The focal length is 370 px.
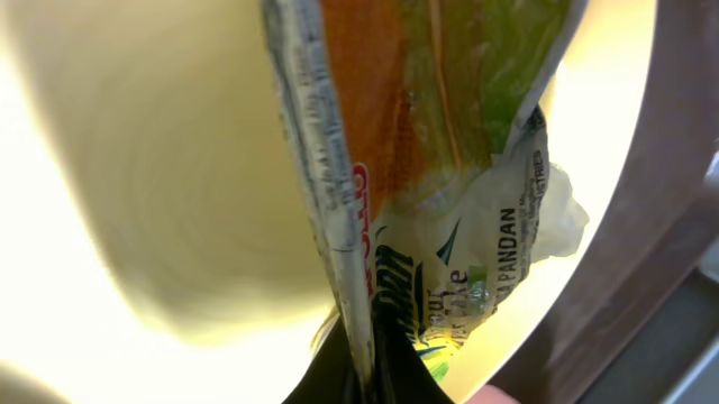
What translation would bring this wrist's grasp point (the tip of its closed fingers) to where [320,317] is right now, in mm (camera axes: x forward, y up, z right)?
(11, 1, -11)

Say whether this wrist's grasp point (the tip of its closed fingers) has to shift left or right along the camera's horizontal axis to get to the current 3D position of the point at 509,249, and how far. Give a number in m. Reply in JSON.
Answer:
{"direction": "right", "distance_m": 0.035}

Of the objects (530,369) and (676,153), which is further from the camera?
(530,369)

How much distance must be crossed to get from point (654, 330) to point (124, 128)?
0.29 metres

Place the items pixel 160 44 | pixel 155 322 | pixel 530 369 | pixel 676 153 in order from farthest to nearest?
pixel 530 369 → pixel 676 153 → pixel 155 322 → pixel 160 44

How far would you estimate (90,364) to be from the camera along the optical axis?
0.08 meters

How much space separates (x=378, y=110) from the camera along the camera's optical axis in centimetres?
7.8

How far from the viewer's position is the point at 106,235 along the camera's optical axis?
2.81 inches

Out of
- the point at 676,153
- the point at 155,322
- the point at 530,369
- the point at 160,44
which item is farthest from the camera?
the point at 530,369

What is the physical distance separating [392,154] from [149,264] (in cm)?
5.8

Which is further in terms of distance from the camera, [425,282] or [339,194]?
[425,282]

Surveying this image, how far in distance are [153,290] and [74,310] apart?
14 millimetres

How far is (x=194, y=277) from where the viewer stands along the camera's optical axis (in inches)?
3.31

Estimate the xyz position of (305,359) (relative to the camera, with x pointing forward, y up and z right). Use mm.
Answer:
(110, -48, -17)

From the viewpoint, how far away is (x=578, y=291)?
173mm

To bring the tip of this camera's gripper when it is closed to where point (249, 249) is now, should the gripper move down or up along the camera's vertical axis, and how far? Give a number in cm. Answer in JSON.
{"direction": "up", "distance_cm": 2.2}

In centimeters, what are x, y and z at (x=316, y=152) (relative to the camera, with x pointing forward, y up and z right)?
(6.4, 0.9, -0.8)

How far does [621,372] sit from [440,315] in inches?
8.51

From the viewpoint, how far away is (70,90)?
0.196 feet

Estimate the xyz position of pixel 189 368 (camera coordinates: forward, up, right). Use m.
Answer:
(0.092, -0.042, -0.044)

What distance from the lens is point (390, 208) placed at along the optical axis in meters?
0.09

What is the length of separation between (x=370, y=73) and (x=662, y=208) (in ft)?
0.58

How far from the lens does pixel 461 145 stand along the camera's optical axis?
8.1cm

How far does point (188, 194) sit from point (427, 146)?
0.171 ft

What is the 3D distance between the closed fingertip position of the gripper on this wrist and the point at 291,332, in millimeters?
21

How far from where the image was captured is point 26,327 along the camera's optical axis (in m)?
0.07

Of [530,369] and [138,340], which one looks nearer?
[138,340]
